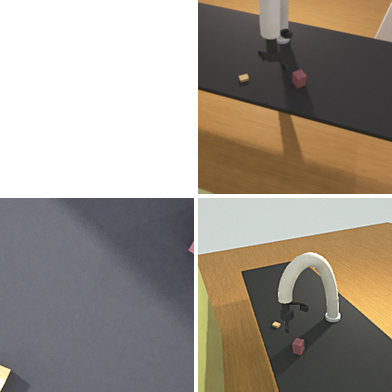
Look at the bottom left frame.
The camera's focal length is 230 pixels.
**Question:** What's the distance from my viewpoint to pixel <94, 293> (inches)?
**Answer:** 7.6

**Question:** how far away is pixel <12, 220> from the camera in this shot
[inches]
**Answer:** 6.7

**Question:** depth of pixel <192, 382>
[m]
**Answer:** 0.235

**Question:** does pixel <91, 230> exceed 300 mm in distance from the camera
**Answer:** No

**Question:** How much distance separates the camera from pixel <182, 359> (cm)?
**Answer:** 22.3

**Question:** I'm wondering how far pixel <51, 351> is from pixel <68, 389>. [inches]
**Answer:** 2.0

